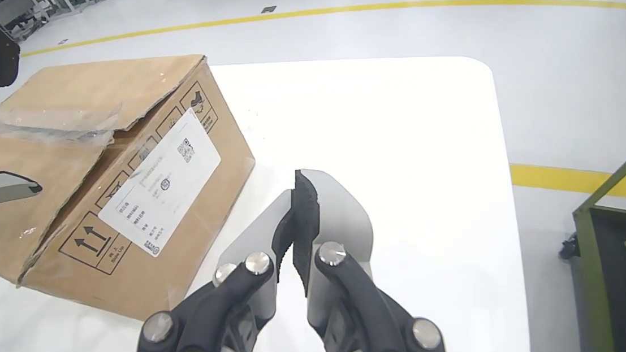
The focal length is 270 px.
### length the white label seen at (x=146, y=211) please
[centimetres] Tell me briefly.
I make the white label seen at (x=146, y=211) about 12.6cm.

